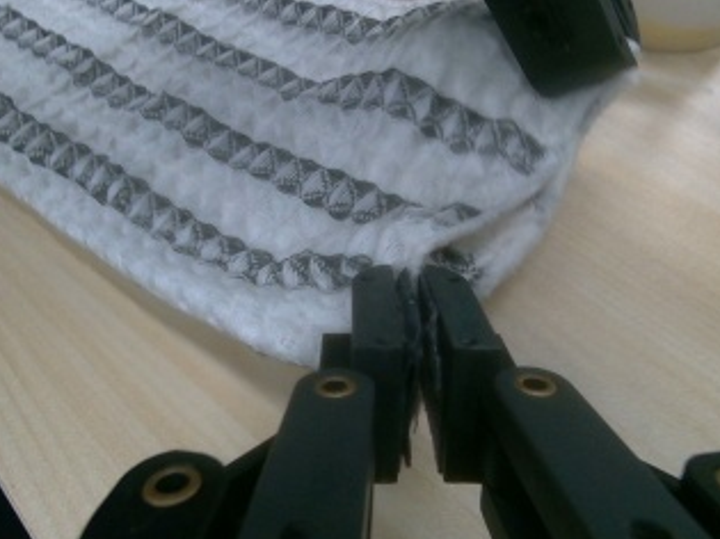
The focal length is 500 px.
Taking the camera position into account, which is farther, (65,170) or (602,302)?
(65,170)

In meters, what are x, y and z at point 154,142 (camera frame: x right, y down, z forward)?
(-0.071, -0.044, 0.171)

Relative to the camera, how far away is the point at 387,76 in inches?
6.35

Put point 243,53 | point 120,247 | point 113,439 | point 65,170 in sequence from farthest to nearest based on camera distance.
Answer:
point 243,53 > point 65,170 > point 120,247 > point 113,439

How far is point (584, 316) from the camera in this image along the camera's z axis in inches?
5.46

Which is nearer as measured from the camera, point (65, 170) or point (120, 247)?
point (120, 247)

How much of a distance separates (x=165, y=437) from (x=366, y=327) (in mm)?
75

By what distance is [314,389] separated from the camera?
0.068 meters

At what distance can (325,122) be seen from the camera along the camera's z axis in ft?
0.545

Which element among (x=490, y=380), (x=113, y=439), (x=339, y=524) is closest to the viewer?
(x=339, y=524)

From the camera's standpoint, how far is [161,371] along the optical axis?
135mm

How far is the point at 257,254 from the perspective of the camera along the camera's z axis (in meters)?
0.137

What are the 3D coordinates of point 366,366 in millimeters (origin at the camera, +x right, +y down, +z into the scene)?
(1, 15, 76)

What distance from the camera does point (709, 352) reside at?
13.2cm

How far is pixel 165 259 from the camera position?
0.141m

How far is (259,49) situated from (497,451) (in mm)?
172

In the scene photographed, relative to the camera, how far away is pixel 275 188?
15.4 cm

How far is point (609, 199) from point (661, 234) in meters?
0.018

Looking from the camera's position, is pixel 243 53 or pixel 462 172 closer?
pixel 462 172

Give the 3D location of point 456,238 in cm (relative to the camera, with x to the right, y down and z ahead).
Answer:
(2.4, -0.8, 12.7)

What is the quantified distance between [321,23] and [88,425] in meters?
0.161

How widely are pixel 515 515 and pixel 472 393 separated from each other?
0.017 meters

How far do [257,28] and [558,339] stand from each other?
6.32 inches
